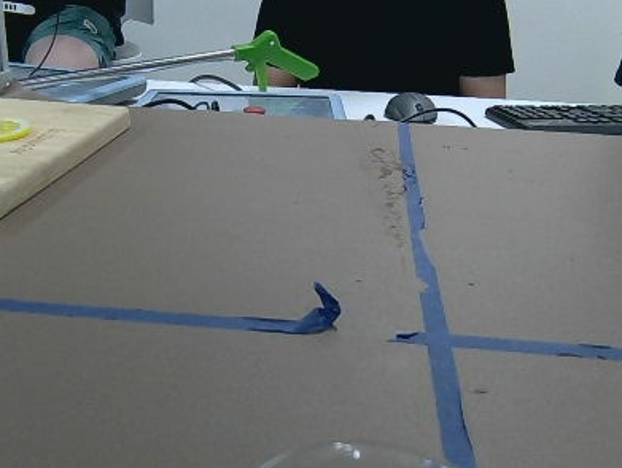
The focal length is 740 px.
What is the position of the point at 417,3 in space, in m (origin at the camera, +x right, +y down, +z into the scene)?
(0.201, -0.435, 1.403)

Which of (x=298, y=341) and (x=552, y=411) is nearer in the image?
(x=552, y=411)

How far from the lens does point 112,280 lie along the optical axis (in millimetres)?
350

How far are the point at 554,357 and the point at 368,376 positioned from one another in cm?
8.1

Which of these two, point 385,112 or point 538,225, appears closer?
point 538,225

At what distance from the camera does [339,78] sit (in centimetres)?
145.2

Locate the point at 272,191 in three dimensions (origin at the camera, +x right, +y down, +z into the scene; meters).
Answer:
(-0.025, -0.028, 0.482)

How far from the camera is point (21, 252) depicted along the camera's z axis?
1.224 feet

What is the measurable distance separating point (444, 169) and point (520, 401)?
11.91 inches

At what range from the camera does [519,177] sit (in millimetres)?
542

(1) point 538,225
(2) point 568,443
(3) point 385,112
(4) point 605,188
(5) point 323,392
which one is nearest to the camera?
(2) point 568,443

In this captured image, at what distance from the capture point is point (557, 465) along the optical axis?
0.793 ft

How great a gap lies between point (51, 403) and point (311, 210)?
9.04 inches

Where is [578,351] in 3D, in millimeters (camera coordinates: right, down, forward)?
(112, 49, 311)

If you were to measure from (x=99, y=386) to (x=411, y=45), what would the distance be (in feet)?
4.110

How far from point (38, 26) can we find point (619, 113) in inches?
47.23

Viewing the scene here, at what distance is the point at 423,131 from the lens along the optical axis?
2.158 ft

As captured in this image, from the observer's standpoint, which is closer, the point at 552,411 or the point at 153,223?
the point at 552,411

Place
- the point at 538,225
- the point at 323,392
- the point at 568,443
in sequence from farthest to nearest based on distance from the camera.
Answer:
the point at 538,225 > the point at 323,392 > the point at 568,443

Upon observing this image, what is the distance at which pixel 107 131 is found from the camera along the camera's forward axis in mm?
563

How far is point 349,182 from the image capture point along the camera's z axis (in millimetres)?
513

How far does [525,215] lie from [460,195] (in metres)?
0.050

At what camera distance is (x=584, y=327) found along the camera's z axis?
1.087ft
